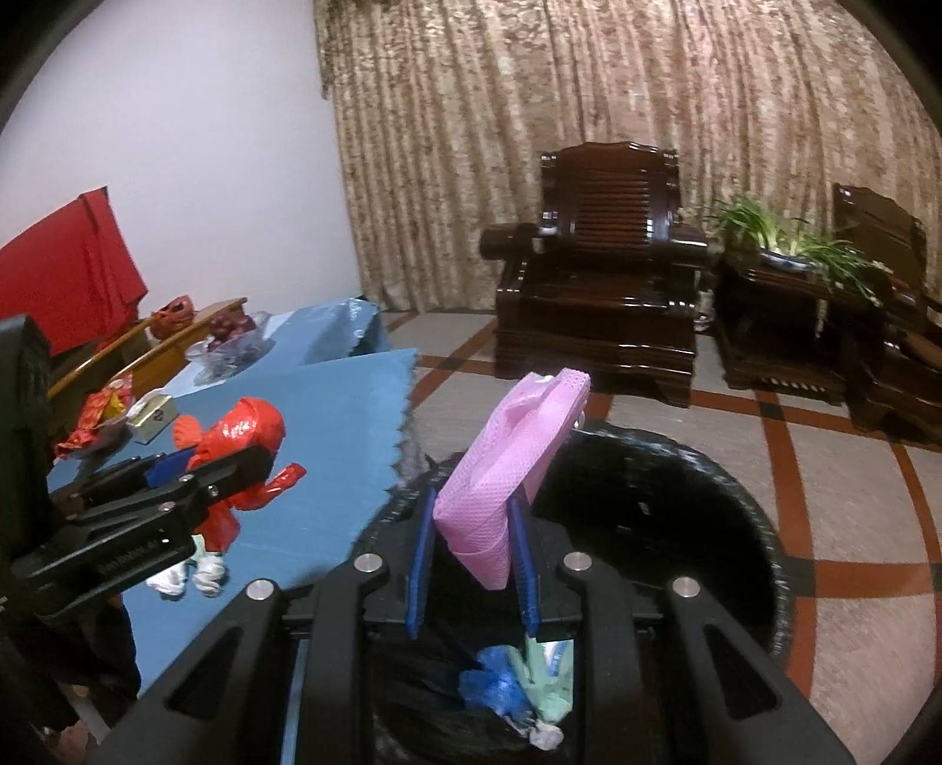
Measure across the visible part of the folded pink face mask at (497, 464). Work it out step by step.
True size ≈ 3.1 cm
Edges: (467, 451), (540, 483)
Size in pixels = √((540 − 467)² + (483 − 451)²) = 80 px
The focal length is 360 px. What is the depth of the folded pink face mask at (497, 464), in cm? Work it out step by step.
Depth = focal length × true size / size in pixels = 360 × 3.1 / 80 = 13.9 cm
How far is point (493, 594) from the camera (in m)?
0.38
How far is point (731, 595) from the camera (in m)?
0.21
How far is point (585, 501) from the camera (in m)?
0.34
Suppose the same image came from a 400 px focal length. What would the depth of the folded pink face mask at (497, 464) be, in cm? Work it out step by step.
Depth = focal length × true size / size in pixels = 400 × 3.1 / 80 = 15.5 cm
